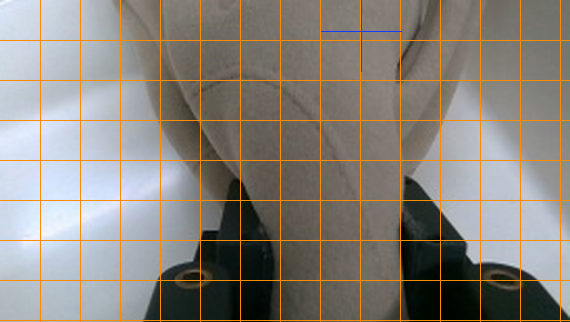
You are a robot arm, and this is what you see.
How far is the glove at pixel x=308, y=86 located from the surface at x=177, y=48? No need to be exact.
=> Roughly 31 millimeters.
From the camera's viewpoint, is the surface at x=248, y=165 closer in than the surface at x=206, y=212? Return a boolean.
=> True
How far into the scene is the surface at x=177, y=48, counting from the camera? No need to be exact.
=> Roughly 97 millimeters.
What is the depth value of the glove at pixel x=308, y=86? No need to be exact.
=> Roughly 87 millimeters.
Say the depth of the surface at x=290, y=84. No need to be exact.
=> Roughly 87 millimeters.
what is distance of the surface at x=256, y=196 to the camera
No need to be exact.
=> Roughly 86 millimeters.
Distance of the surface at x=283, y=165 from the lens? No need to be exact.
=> Roughly 85 millimeters.
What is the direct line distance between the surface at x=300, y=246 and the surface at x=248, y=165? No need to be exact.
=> Roughly 19 millimeters.
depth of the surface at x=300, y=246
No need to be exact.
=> Roughly 81 millimeters.
